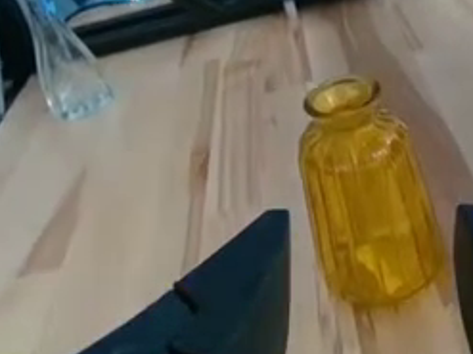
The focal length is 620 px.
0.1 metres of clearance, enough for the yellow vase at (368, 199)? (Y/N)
Y
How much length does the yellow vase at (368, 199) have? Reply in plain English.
Based on the photo, the length of the yellow vase at (368, 199) is estimated at 0.116 metres.
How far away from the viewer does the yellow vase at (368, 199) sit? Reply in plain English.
Seen from the camera, the yellow vase at (368, 199) lies at a depth of 0.286 metres.
